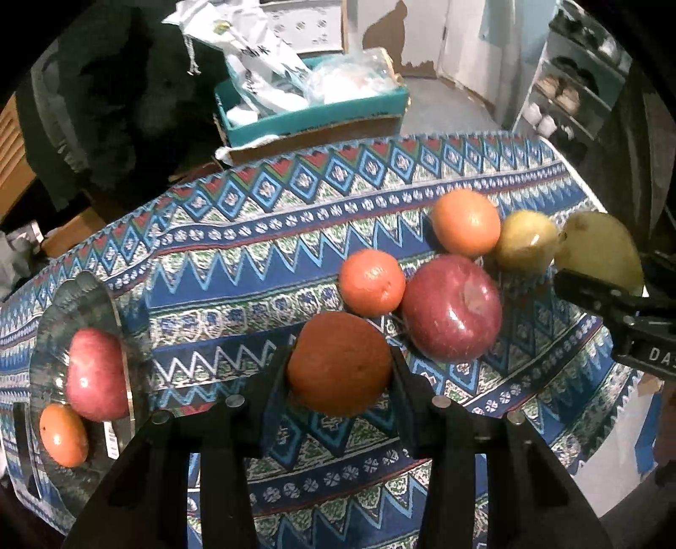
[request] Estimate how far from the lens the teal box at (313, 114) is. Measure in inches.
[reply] It's 14.1 in away.
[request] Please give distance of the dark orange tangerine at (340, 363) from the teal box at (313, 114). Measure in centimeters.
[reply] Approximately 40.8 cm.
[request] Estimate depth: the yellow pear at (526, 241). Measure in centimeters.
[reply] Estimated at 17.4 cm.
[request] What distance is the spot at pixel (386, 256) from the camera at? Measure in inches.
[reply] 6.6 in.
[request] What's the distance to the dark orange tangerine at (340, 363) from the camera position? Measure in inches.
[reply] The dark orange tangerine at (340, 363) sits about 3.6 in away.
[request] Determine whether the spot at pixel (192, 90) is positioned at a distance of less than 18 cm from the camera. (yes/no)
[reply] No
